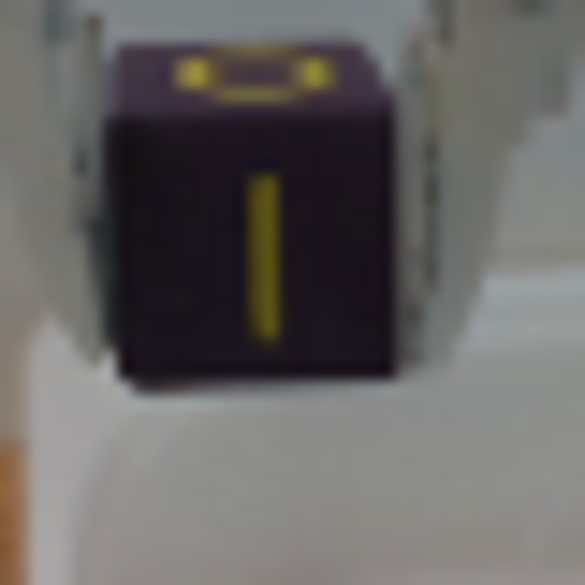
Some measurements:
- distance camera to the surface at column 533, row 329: 38.9cm
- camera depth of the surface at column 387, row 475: 40.4cm
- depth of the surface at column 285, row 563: 40.8cm
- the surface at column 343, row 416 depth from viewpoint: 39.0cm
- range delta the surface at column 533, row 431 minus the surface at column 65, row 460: 6.6cm
